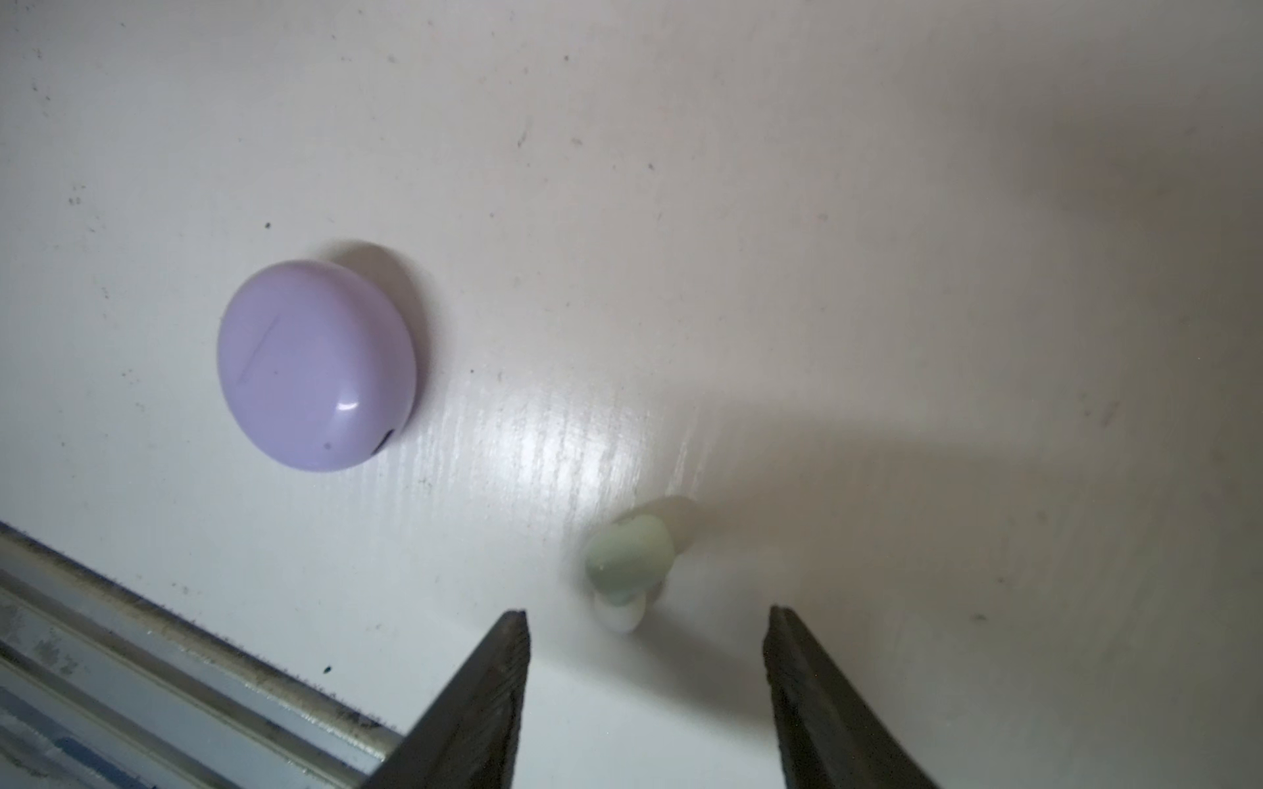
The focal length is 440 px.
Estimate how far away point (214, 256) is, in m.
0.130
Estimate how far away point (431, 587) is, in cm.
12.5
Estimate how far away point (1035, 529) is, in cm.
8.9
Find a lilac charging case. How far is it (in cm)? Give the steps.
Pixel: (318, 359)
Edge pixels: (317, 262), (317, 470)
Span in pixels = 470 - 262 = 208 px
Actual span ≈ 4.6 cm
Depth = focal length * actual span / span in pixels = 440 * 4.6 / 208 = 9.7 cm
